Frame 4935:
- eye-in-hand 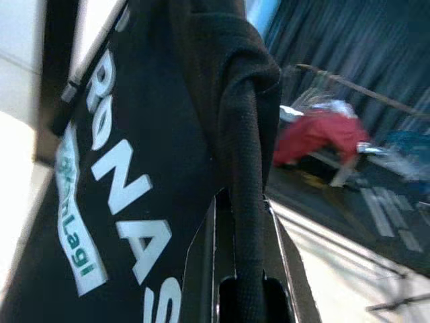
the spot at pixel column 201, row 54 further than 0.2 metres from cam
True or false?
False

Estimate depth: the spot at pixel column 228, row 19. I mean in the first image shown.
~0.098 metres

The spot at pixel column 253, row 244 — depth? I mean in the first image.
~0.067 metres

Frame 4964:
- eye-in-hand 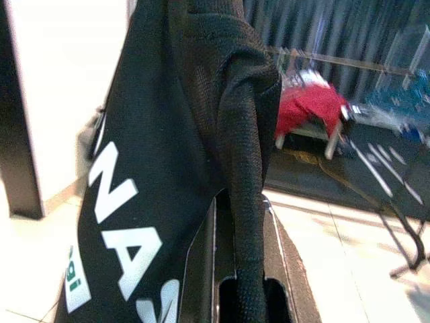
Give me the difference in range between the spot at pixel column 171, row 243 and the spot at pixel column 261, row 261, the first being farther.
~0.050 metres

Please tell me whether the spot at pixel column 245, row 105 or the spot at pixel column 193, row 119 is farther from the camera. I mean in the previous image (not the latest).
The spot at pixel column 193, row 119

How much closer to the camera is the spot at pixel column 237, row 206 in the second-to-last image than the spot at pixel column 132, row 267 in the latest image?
0.070 metres

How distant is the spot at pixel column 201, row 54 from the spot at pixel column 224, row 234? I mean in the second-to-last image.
~0.070 metres

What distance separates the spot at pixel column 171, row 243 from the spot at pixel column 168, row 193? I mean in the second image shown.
~0.021 metres

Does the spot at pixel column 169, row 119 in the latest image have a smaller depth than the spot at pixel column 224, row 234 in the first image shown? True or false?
False

